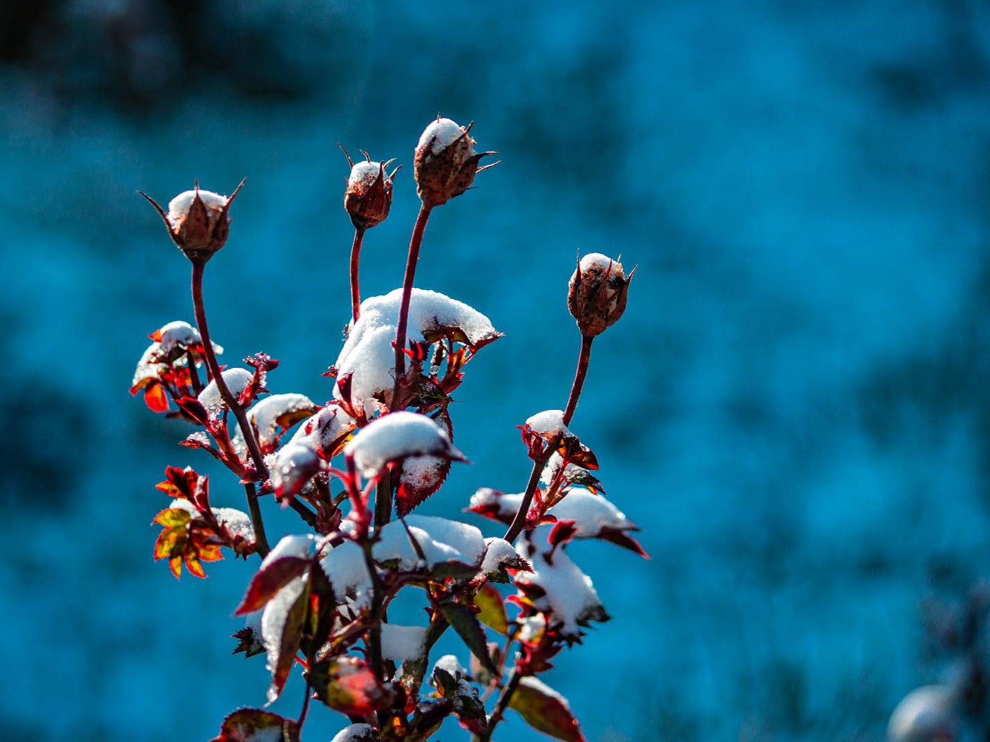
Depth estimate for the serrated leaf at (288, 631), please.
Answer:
328 mm.
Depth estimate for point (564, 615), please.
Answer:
342 mm.
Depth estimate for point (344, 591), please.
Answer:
341 mm.
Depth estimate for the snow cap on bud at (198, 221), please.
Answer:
360 mm.
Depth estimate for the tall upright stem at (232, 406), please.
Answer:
370 mm.
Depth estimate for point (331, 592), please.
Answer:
333 mm.
